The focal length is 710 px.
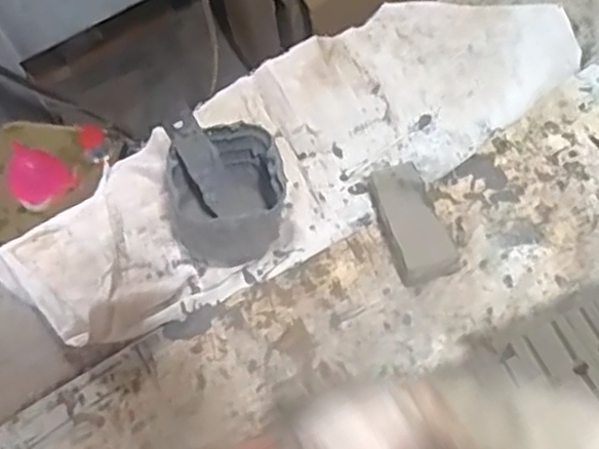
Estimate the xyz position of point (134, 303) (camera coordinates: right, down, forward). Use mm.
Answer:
(-94, 45, 408)

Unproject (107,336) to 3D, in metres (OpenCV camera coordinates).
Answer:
(-0.109, 0.064, 0.405)

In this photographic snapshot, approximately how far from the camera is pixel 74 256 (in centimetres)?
44.7

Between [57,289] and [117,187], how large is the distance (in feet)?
0.262

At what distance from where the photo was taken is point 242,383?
0.393 meters

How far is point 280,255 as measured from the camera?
16.69 inches

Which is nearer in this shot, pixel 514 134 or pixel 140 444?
pixel 140 444

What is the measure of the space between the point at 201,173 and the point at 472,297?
0.170 meters

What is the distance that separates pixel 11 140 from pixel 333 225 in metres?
1.052

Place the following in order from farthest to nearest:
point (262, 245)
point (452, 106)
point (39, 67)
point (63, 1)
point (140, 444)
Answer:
point (39, 67) → point (63, 1) → point (452, 106) → point (262, 245) → point (140, 444)

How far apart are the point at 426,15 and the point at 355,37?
0.052 meters

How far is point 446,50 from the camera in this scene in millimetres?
490

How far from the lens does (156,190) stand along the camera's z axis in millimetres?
464

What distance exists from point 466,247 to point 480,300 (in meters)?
0.034

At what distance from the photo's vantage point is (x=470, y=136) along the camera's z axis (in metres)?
0.453

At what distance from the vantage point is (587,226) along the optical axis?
1.376 feet

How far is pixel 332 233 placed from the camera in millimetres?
428

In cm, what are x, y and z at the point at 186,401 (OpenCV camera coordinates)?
(-6.2, 9.7, 39.1)

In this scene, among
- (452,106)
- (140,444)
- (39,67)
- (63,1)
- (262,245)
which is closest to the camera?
(140,444)

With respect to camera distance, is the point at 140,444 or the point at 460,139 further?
the point at 460,139

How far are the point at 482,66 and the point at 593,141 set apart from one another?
0.088m

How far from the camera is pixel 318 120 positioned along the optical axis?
1.541 ft
